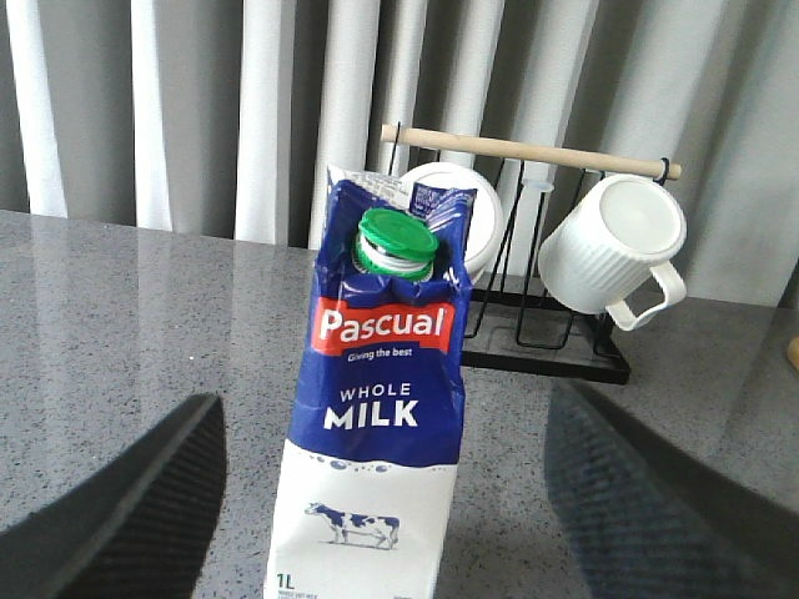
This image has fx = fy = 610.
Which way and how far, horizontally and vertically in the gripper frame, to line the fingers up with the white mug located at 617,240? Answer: Right by 15.9 cm / down by 5.9 cm
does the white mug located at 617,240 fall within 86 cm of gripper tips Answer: Yes
